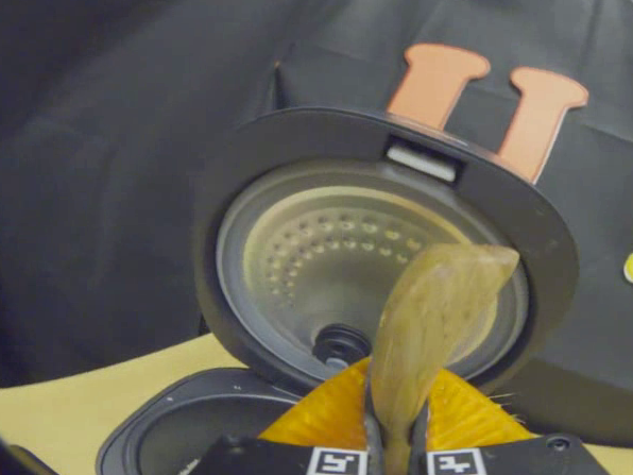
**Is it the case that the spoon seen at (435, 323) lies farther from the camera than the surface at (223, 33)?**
no

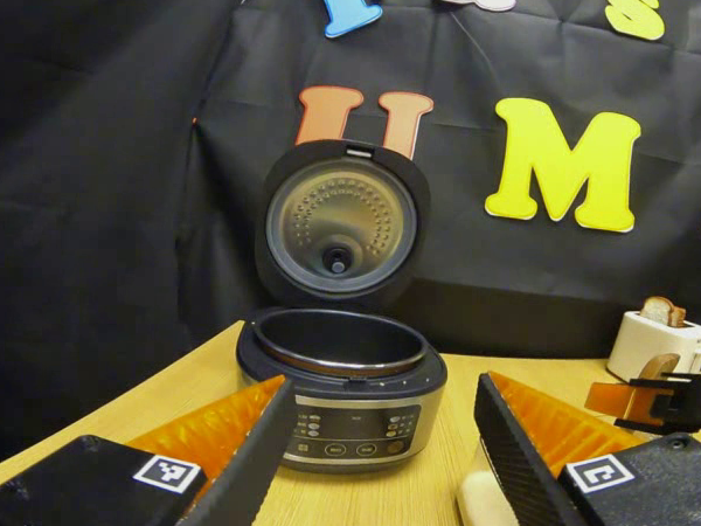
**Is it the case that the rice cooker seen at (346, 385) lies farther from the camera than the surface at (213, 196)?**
no

